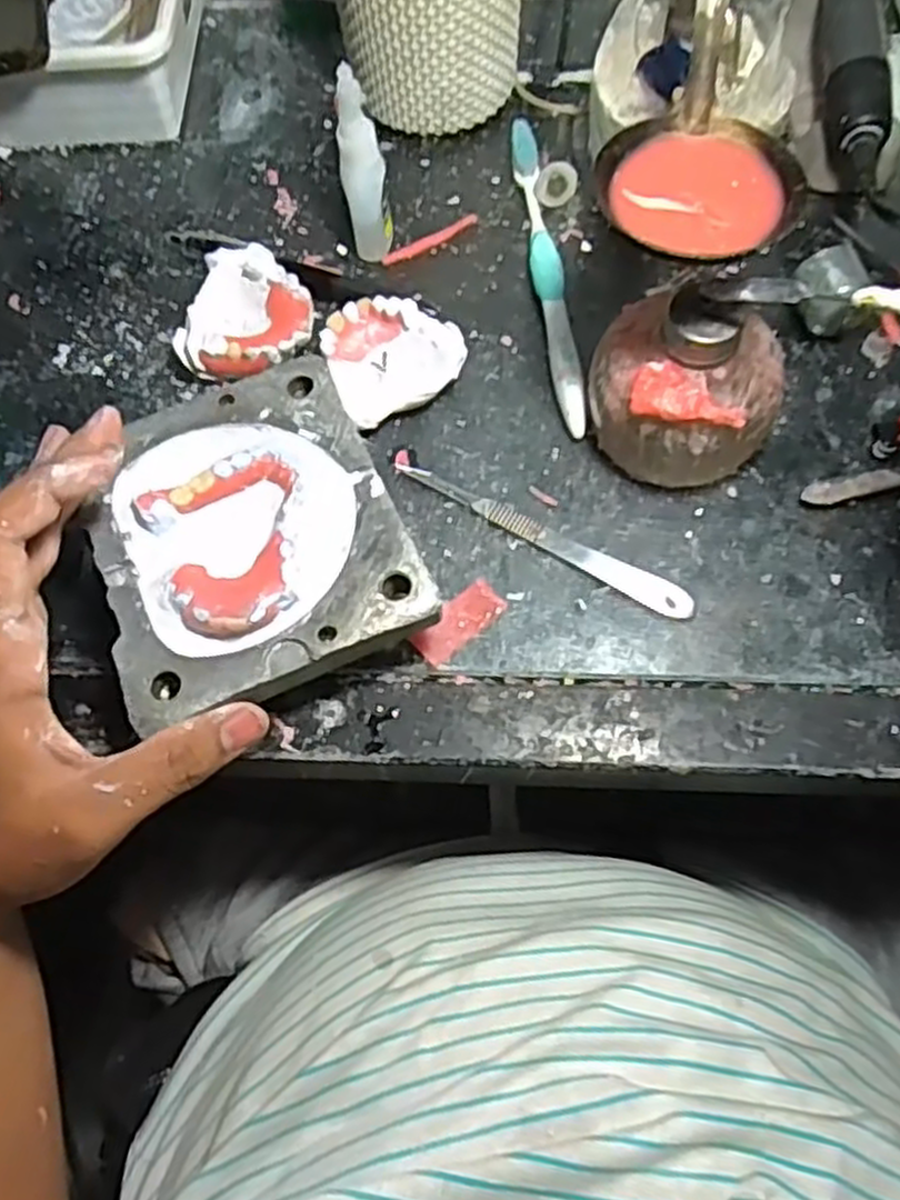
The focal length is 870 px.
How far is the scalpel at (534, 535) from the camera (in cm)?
36.2
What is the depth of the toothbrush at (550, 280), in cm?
41.7
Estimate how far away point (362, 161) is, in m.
0.390
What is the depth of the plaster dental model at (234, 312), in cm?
40.4
